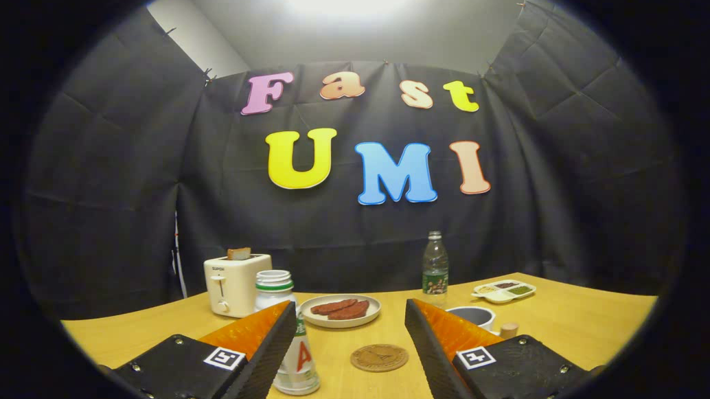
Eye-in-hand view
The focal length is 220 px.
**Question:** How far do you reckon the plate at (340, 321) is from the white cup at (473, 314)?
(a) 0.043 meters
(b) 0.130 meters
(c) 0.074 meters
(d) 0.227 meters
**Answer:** d

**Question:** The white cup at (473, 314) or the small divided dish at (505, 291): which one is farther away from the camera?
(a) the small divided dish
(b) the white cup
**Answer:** a

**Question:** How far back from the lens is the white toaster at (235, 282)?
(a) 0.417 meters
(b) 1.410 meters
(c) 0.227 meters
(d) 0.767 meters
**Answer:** a

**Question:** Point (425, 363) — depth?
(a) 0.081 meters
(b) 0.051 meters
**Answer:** a

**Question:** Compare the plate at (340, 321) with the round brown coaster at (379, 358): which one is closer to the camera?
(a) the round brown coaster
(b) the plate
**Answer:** a

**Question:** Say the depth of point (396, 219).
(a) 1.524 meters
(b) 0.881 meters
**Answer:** b

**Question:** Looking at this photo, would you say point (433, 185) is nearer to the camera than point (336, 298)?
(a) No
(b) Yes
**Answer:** a

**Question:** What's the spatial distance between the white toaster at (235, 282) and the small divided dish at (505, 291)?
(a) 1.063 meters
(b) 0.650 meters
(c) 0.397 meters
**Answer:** b

